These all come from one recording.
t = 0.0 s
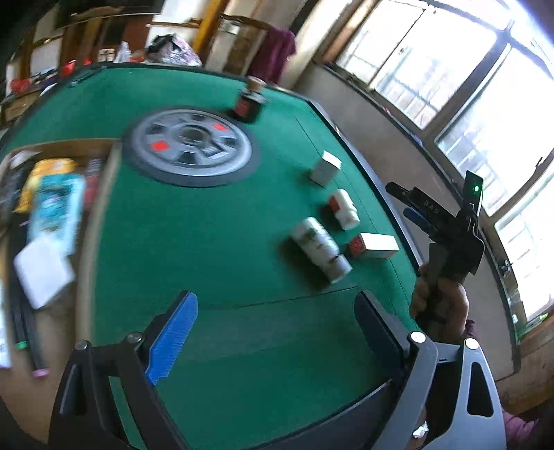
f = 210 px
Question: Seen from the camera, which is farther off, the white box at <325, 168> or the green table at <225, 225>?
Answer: white box

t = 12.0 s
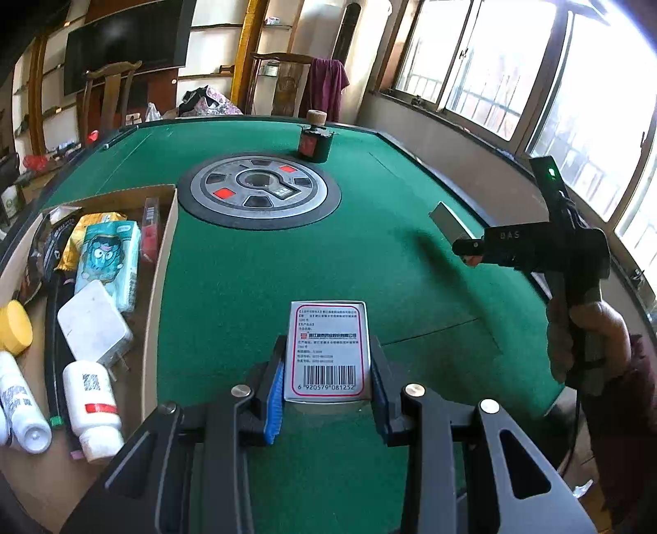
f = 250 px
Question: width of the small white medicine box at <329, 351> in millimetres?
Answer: 33

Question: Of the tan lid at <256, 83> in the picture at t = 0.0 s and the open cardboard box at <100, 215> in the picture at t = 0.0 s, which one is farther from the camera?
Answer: tan lid

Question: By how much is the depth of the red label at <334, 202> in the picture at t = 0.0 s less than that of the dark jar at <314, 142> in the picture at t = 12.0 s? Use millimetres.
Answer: 73

